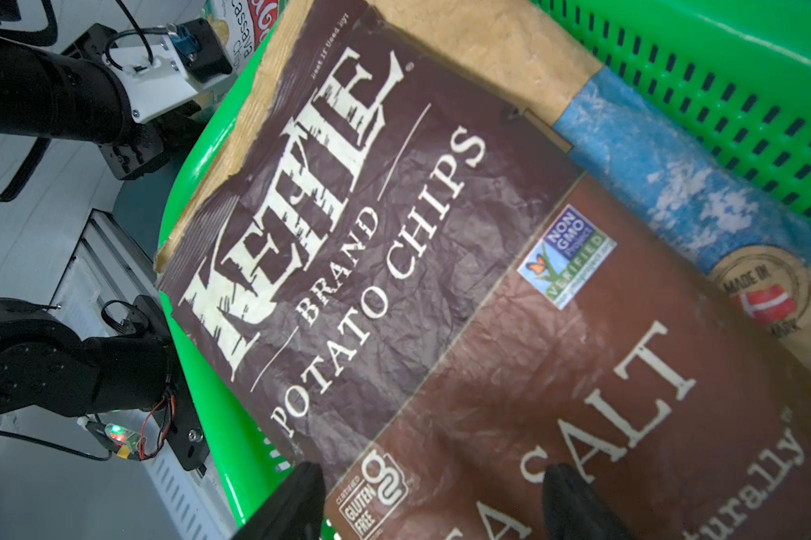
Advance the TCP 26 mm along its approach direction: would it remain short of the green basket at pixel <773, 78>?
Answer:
yes
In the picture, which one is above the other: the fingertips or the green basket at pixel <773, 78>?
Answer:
the green basket at pixel <773, 78>
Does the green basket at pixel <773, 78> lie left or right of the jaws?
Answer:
right
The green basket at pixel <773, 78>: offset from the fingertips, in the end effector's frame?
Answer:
109 mm to the right; 97 mm up; 61 mm forward
